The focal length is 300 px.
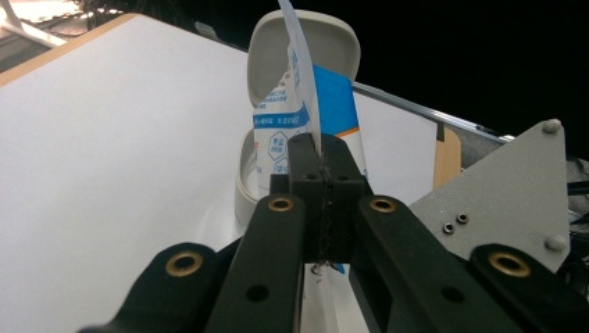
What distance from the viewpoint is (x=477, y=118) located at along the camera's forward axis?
138.6 centimetres

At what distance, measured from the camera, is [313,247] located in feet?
0.293

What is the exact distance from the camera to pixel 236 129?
1.192 ft

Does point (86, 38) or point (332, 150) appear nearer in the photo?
point (332, 150)

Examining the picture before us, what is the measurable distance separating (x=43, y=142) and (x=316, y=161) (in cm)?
33.7

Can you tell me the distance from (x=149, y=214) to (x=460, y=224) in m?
0.255

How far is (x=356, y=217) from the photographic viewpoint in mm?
79

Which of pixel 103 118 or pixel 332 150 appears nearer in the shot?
pixel 332 150

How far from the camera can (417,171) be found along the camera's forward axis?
379 mm

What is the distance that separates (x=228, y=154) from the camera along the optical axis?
33.7cm

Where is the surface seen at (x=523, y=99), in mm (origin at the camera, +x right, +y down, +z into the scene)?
(936, -277, 1226)

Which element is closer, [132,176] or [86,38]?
[132,176]

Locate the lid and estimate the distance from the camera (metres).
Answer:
(271, 47), 0.197 metres

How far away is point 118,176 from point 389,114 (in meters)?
0.353

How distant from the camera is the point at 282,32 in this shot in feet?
0.621

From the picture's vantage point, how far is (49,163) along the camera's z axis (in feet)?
0.960

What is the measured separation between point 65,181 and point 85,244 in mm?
75

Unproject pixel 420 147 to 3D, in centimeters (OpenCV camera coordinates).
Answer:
(17.0, -2.6, 40.7)
